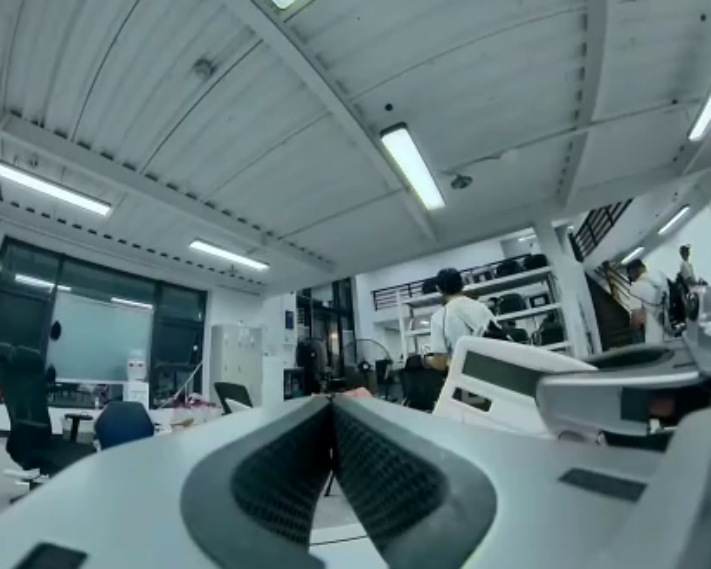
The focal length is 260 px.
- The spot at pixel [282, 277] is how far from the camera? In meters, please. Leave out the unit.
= 4.56
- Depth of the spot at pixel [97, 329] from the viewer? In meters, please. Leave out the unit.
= 2.68
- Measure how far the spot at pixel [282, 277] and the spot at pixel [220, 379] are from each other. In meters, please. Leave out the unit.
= 2.04
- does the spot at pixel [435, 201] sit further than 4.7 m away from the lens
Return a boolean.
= False
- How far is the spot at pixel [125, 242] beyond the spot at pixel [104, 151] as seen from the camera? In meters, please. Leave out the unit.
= 1.46
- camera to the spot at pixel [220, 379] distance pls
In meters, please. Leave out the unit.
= 3.70
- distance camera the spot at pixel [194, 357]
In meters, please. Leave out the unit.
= 3.88
